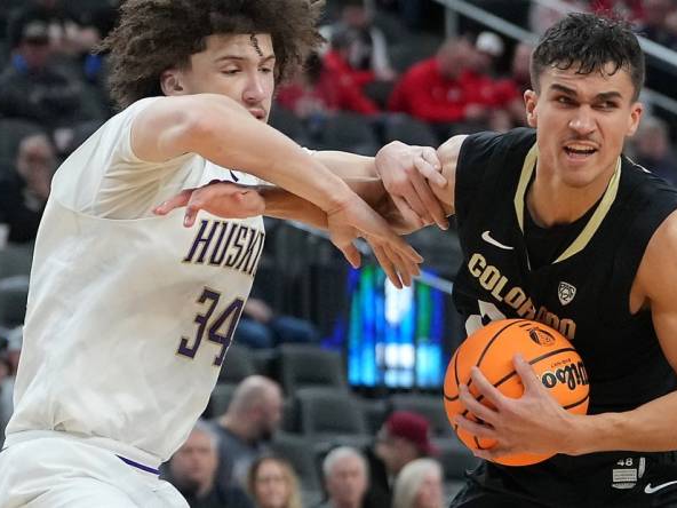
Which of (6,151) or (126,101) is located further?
(6,151)

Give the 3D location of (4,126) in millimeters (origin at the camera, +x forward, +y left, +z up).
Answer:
(12323, 2567, 979)

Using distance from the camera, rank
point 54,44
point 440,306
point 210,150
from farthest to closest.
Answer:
point 54,44 > point 440,306 > point 210,150

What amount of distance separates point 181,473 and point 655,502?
428 centimetres

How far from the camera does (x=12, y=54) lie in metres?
13.8

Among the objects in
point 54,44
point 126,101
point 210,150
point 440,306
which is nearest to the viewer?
point 210,150

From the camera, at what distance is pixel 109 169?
4.58m

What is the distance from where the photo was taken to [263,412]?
9682 mm

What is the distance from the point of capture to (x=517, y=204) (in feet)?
16.3

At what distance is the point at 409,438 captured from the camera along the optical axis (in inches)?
385

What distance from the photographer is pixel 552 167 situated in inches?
189

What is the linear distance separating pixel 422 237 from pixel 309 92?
284cm

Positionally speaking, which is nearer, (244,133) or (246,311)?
(244,133)

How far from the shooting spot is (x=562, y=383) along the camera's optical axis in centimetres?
459

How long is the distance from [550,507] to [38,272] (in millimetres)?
1742

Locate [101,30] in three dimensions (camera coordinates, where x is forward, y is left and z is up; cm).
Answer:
(1408, 208, 196)

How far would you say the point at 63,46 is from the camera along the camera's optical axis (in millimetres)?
13836

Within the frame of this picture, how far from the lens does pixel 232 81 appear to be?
15.7 ft

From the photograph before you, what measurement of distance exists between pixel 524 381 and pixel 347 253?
2.86ft

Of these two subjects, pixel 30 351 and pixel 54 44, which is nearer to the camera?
pixel 30 351

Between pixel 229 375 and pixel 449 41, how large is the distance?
583 cm

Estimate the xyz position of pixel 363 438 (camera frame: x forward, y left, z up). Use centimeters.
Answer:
(1038, -16, -120)

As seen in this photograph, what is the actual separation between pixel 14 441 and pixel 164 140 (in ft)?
3.29
